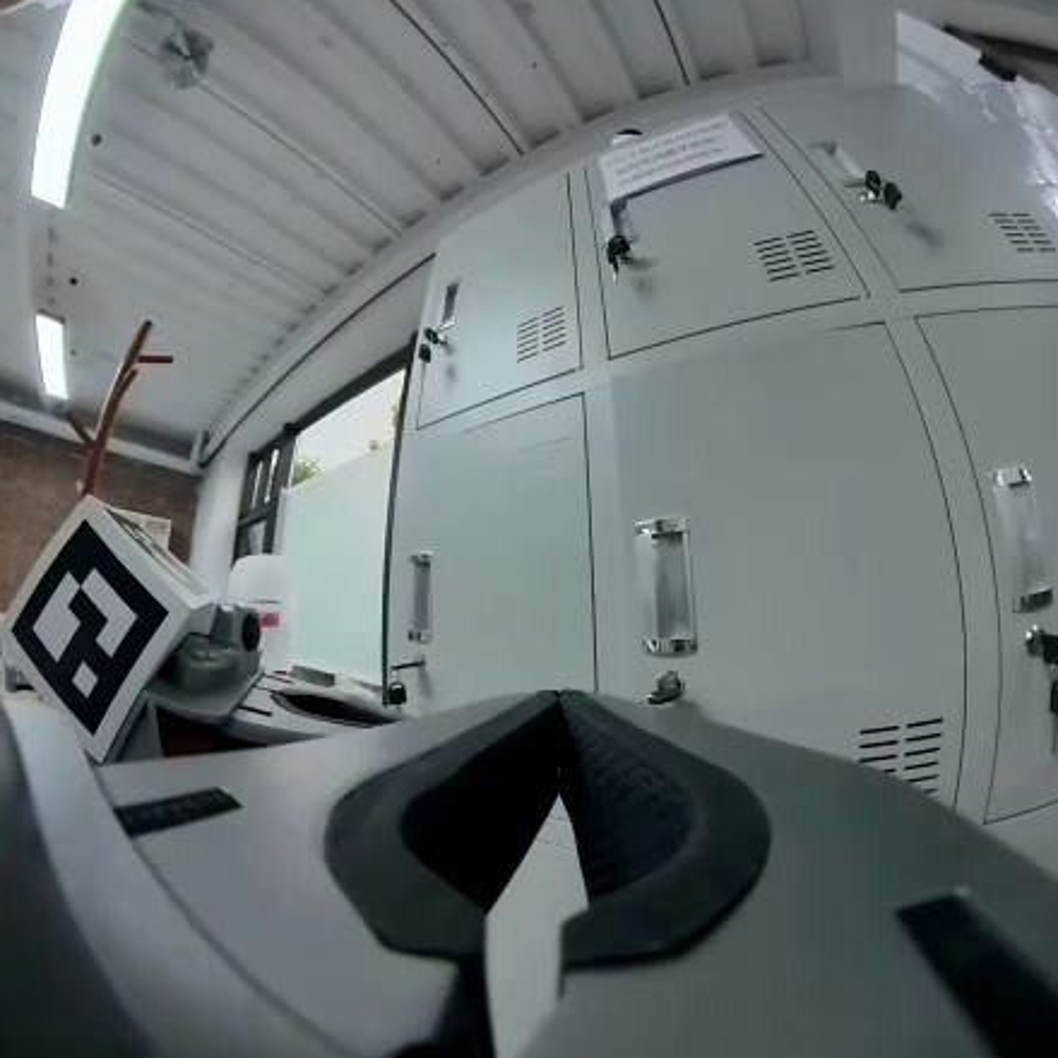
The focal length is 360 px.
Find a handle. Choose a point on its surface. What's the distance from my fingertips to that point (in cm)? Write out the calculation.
Where the fingertips would meet: at (538, 684), depth ≈ 10.7 cm
Handle: at (669, 587), depth ≈ 28.2 cm
Ahead = object depth - fingertip depth = 28.2 - 10.7 = 17.5 cm
Right of the fingertips ≈ 9.4 cm
Down from the fingertips ≈ 0.6 cm
Straight-line distance = √(ahead² + right² + down²) = √(17.5² + 9.4² + 0.6²) = 19.9 cm
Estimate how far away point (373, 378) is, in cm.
206.3
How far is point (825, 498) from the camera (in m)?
0.24
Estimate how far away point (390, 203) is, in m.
1.29
